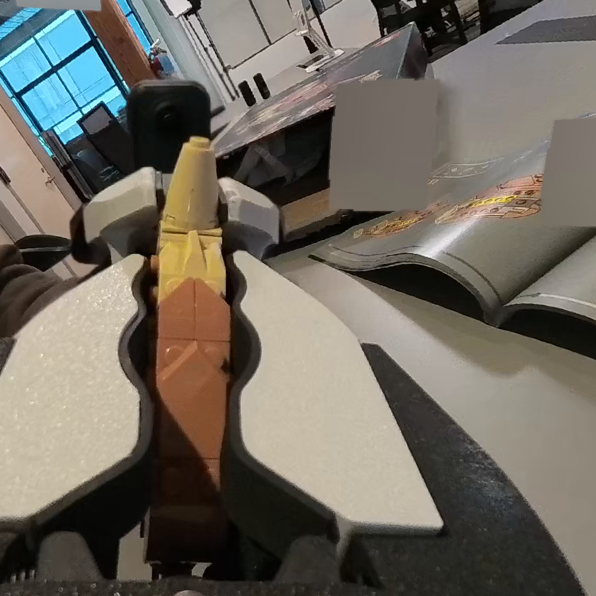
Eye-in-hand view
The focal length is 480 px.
farther from viewpoint the surface at (x=24, y=487) vs the surface at (x=588, y=538) = the surface at (x=588, y=538)
range the surface at (x=24, y=487) to the surface at (x=398, y=469) = 54 mm
3D distance between the surface at (x=451, y=577) and the surface at (x=461, y=466) = 18 mm
farther object (the surface at (x=461, y=466) | the surface at (x=25, y=292)) = the surface at (x=25, y=292)
the surface at (x=451, y=577) depth (from camera) = 65 mm
distance from camera to the surface at (x=398, y=469) = 77 mm
measured depth of the surface at (x=469, y=371) = 229 mm
